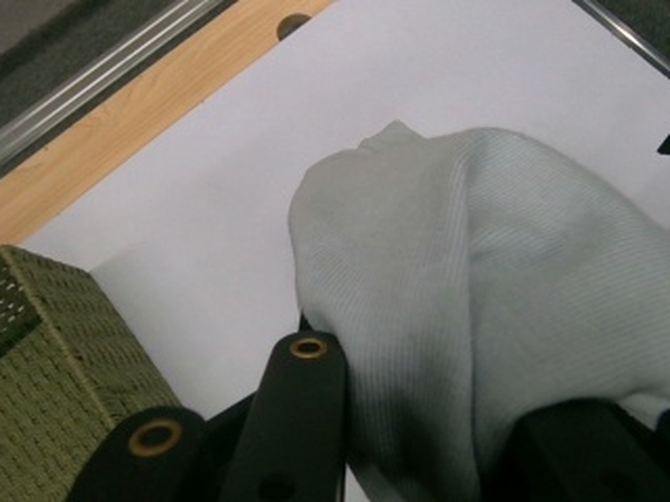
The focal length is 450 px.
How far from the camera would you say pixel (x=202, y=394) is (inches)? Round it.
17in.
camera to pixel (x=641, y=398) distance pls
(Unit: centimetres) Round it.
Its depth is about 7cm.
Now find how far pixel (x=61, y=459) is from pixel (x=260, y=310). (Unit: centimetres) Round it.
approx 23cm
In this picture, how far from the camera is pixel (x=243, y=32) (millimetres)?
Roughly 543mm.
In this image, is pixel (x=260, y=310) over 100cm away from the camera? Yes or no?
No.
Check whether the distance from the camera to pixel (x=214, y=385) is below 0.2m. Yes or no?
No.
